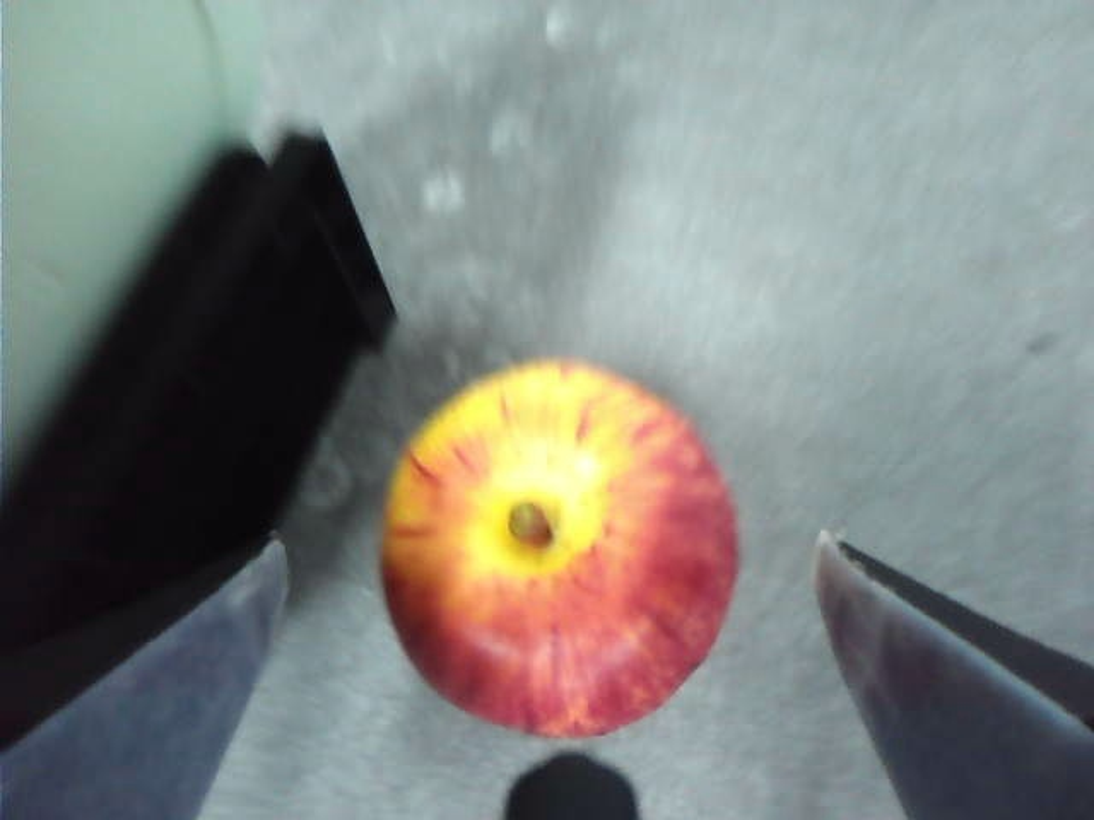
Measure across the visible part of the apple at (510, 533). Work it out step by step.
True span: about 6.9 cm
Edges: (387, 495), (729, 602)
Apparent span = sqrt((729 - 387)^2 + (602 - 495)^2) = 358 px
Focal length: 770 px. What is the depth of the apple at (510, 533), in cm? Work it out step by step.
Depth = focal length * true span / apparent span = 770 * 6.9 / 358 = 14.8 cm
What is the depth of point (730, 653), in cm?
18.8
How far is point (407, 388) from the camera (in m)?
0.218
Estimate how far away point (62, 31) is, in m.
0.098
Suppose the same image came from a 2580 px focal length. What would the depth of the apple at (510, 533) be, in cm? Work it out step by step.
Depth = focal length * true span / apparent span = 2580 * 6.9 / 358 = 49.7 cm
